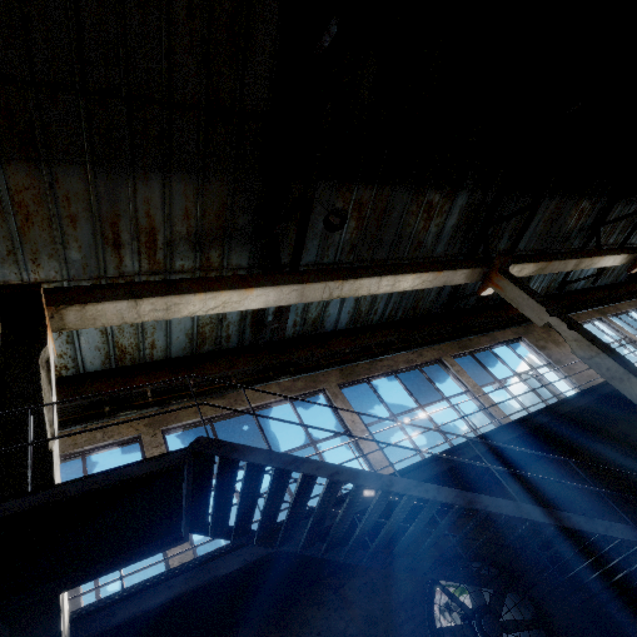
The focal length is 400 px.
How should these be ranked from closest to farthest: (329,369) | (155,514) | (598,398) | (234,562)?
(155,514)
(234,562)
(598,398)
(329,369)

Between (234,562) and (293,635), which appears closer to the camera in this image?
(234,562)

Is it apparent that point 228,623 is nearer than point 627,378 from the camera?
Yes

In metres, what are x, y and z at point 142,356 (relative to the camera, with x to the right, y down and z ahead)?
(-3.91, 0.84, 9.26)

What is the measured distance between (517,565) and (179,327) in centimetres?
841

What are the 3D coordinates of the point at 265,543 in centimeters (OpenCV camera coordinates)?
(-48, 210, 379)

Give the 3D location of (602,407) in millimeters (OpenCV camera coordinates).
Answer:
(7392, 2307, 9897)

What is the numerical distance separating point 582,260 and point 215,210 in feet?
38.6

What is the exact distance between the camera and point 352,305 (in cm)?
1150

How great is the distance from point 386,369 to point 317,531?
7528 mm

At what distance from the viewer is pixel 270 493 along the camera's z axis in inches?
128

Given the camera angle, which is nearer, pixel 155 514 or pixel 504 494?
pixel 155 514

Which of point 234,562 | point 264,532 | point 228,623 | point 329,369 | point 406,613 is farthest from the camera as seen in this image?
point 329,369

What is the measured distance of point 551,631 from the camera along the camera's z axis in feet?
21.5

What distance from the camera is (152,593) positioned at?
158 inches

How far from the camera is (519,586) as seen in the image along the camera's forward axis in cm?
390

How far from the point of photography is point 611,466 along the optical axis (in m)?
9.79

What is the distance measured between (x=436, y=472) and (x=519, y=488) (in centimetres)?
437

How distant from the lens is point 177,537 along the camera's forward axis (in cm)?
364

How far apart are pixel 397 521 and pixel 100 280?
22.6 feet

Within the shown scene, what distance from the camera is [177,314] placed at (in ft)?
22.5

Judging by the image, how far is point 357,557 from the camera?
384 cm

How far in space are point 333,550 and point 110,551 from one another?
1.91 meters
